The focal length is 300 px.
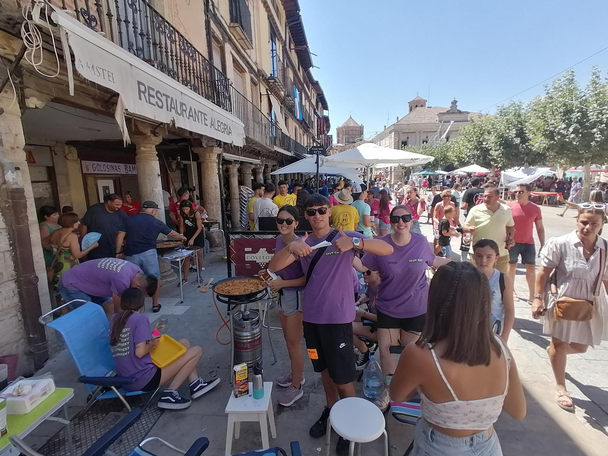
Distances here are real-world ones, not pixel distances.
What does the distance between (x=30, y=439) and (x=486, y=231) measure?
530cm

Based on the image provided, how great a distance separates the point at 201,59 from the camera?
7.87 metres

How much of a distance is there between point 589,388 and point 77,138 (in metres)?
10.2

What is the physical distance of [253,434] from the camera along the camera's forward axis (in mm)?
2508

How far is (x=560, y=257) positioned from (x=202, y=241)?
643 cm

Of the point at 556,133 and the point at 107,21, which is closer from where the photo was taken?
the point at 107,21

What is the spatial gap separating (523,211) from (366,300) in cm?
294

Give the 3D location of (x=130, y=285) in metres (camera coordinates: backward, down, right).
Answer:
(-3.40, 0.66, -1.99)

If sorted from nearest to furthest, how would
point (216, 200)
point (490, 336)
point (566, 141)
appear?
point (490, 336), point (216, 200), point (566, 141)

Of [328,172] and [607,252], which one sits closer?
[607,252]

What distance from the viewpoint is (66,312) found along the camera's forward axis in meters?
4.18

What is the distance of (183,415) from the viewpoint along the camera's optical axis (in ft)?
8.95

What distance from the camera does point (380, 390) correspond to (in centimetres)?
285

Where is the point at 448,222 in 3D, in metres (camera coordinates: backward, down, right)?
(-5.43, -0.10, 2.64)

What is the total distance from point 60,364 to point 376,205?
704cm

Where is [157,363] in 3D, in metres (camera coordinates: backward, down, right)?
(-2.78, 1.27, -1.37)

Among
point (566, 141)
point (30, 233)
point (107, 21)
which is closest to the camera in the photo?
point (30, 233)

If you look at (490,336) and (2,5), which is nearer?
(490,336)

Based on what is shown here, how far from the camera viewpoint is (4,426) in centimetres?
175

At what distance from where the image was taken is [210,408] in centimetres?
280

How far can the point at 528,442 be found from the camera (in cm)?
235

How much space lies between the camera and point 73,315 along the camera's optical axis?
276 centimetres

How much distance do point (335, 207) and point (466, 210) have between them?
4718mm
